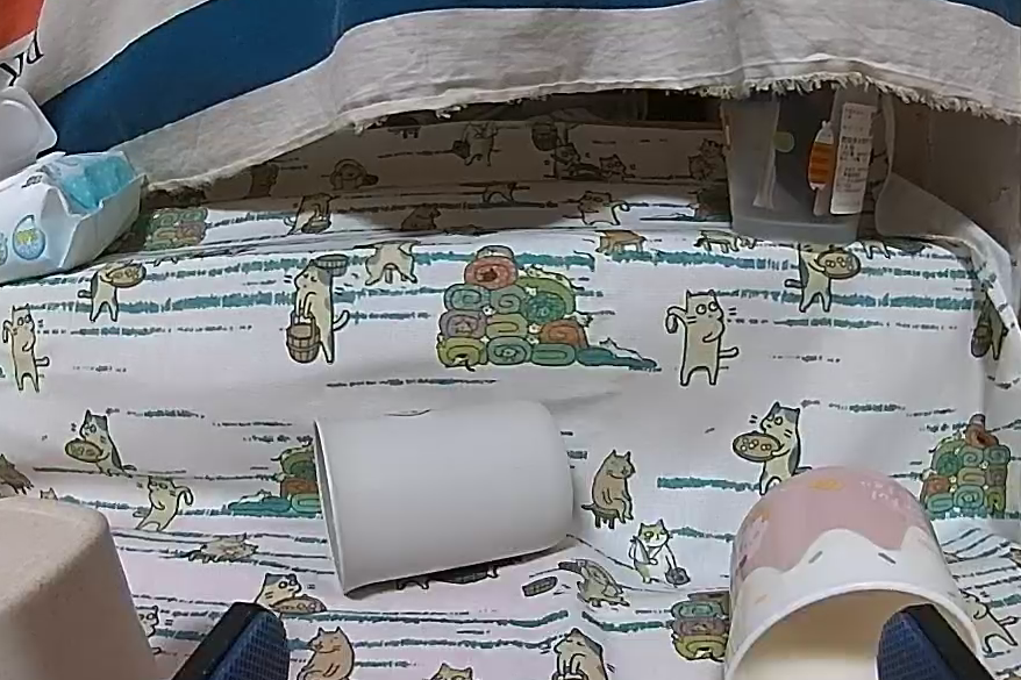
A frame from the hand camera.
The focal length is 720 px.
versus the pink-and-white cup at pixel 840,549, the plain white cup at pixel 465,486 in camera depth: farther
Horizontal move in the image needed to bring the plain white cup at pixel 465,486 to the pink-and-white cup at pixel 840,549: right.
